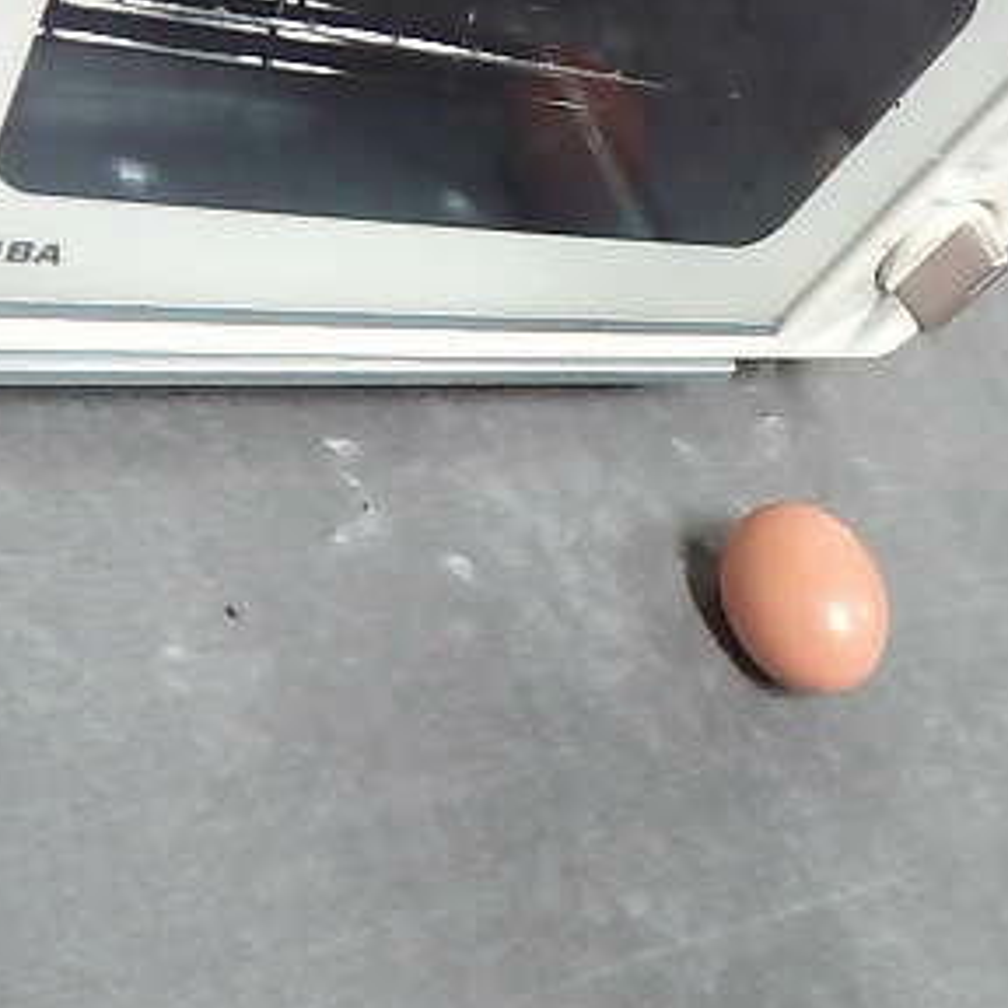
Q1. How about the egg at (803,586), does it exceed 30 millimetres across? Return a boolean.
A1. True

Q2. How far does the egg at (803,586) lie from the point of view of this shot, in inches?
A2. 17.6

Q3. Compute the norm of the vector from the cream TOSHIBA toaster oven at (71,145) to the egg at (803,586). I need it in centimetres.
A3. 23.1

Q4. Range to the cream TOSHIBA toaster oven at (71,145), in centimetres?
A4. 30.6

